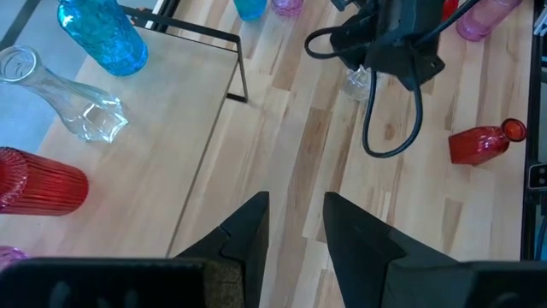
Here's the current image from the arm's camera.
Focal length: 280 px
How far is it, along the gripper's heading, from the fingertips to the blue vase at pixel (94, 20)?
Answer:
21.7 cm
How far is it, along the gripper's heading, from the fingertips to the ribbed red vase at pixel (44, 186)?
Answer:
14.0 cm
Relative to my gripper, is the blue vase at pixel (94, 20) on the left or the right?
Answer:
Left
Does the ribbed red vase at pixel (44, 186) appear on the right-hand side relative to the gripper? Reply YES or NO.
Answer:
NO
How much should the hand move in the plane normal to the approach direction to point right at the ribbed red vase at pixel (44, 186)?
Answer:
Left: 23.2 cm and down: 6.2 cm
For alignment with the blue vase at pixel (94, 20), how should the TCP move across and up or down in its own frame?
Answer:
Left: 19.8 cm and up: 9.0 cm
